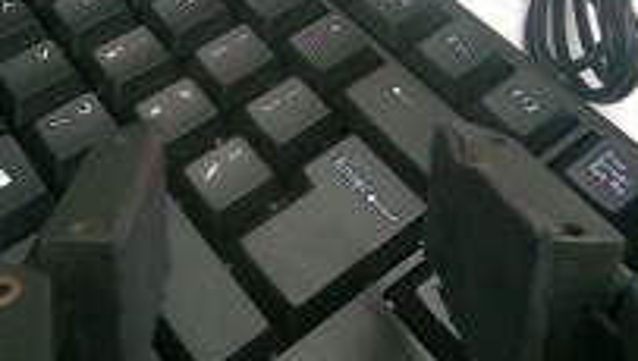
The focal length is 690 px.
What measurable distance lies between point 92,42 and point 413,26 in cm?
7.4

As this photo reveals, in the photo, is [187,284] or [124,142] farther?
[187,284]

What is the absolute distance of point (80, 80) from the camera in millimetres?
144

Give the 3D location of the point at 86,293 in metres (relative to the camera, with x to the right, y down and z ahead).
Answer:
(-0.025, 0.012, 0.071)

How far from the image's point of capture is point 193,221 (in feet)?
0.440

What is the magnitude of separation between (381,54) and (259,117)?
0.108 feet

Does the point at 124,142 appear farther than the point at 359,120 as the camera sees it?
No

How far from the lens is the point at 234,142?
0.138 meters

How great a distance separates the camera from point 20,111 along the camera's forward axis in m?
0.139

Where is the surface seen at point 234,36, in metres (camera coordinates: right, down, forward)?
(-0.019, -0.033, 0.152)

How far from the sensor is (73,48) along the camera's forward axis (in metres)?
0.150

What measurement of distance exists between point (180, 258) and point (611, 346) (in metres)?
0.076

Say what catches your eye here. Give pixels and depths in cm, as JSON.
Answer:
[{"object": "Enter key", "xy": [344, 211], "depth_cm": 13.3}]

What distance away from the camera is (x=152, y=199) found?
0.281 ft

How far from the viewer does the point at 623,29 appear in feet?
0.532

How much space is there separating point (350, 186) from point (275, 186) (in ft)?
0.049

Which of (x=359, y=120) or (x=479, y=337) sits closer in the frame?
(x=479, y=337)

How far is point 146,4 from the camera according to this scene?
15.8cm
